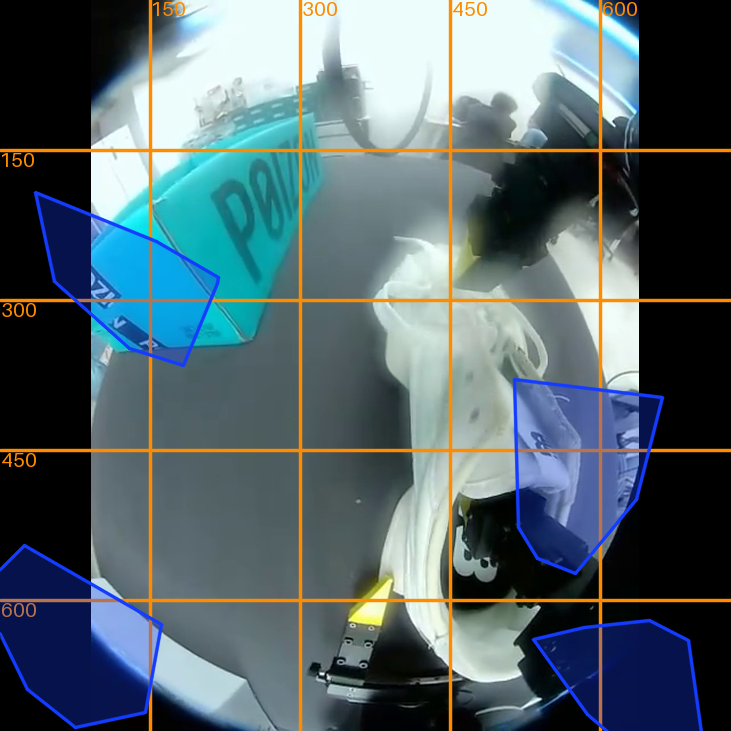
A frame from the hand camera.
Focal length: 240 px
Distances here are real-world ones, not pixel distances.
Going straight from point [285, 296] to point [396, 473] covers 0.194 m.
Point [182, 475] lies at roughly 0.157 m from the camera.
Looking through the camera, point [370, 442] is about 0.169 m away.
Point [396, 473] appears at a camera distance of 0.159 m.
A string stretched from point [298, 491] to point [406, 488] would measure 0.078 m.
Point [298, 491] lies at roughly 0.155 m from the camera.
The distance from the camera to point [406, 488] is 0.155 m.
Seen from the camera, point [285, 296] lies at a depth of 0.227 m.
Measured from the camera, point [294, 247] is 0.260 m away.
